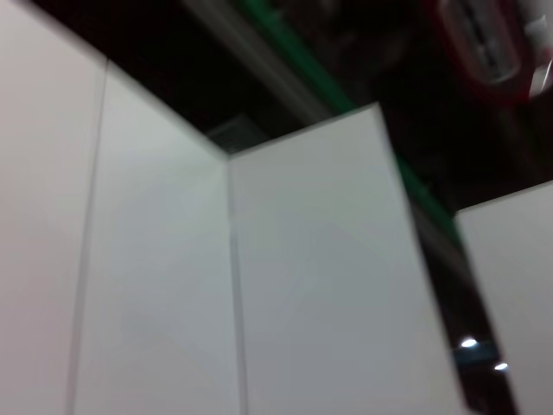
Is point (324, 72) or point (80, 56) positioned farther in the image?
point (324, 72)

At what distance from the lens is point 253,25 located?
2044 mm

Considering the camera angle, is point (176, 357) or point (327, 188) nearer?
point (176, 357)

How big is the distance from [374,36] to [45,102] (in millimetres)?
2122

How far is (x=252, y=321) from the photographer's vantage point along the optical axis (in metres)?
0.99

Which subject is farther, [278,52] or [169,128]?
[278,52]

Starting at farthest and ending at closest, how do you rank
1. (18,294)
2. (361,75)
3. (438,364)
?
(361,75) > (438,364) > (18,294)

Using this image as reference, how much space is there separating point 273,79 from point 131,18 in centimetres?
64.0

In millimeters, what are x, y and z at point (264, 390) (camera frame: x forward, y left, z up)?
(925, 10, -316)

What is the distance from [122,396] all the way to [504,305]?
2.985ft

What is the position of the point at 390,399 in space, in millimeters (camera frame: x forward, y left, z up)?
(831, -187, -298)

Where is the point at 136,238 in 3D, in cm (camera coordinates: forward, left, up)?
(84.8, 21.6, -4.6)

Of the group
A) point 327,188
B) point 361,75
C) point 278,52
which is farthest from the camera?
point 361,75

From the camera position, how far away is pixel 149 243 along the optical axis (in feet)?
2.85

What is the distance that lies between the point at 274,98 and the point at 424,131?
1310 millimetres

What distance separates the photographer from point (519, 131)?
9.667 ft

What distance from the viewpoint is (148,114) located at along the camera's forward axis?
1.01 meters

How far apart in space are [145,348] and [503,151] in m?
3.06

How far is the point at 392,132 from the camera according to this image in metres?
3.23

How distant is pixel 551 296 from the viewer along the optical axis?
1209 millimetres

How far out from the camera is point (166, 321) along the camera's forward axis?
2.726 feet

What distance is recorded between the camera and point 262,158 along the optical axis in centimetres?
117.1

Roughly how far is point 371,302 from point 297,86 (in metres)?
1.47
